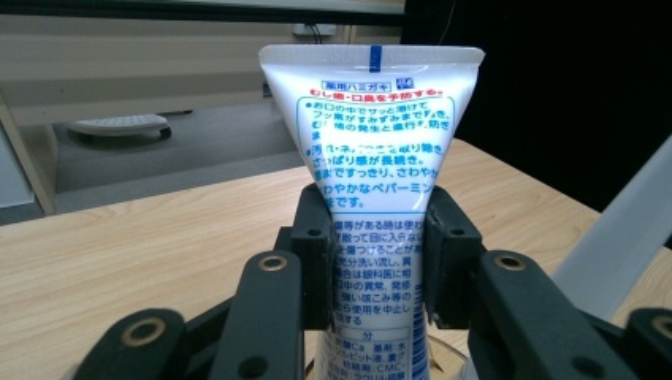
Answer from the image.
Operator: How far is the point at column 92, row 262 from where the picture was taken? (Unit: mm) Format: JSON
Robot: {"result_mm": 273}
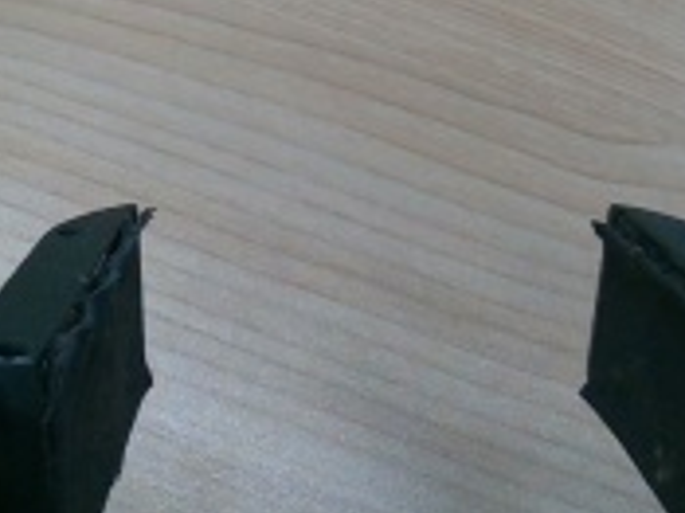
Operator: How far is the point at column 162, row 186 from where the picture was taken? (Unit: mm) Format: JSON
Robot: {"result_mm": 160}
